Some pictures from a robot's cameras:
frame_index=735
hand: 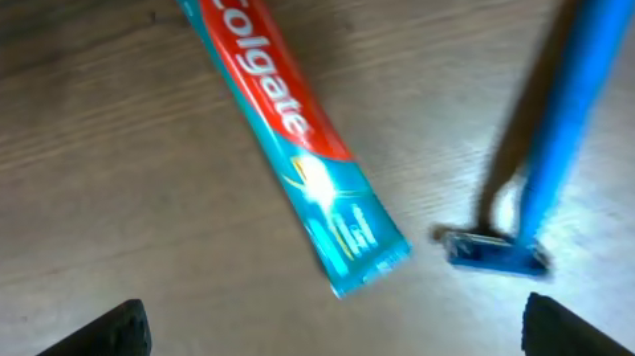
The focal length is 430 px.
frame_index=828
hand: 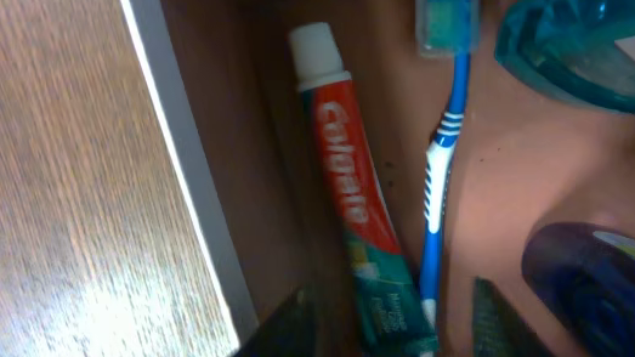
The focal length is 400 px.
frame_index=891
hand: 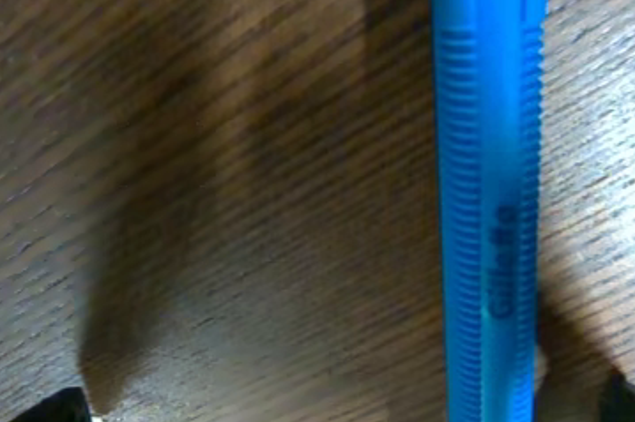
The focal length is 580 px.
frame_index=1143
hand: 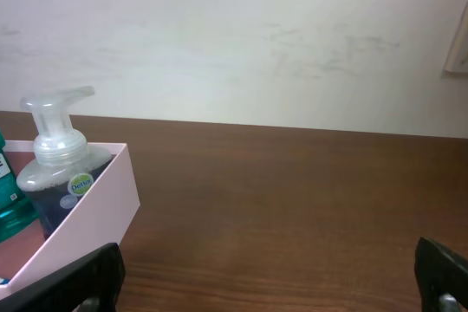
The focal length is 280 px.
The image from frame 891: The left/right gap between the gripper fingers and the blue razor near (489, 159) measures 1.8 cm right.
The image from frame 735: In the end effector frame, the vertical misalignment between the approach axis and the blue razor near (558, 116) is 2.8 cm up.
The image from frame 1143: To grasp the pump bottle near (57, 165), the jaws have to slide left.
